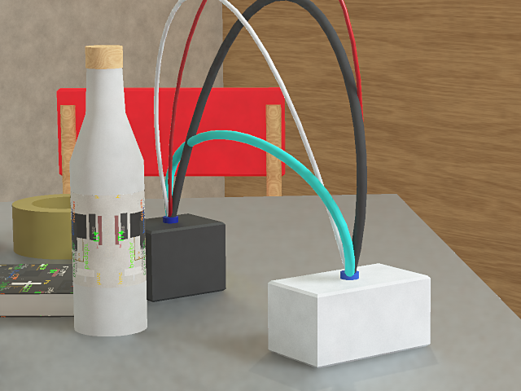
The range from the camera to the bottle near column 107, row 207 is 1.25m.
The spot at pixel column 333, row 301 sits 1.17m from the camera.
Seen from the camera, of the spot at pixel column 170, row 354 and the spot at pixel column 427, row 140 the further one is the spot at pixel column 427, row 140.
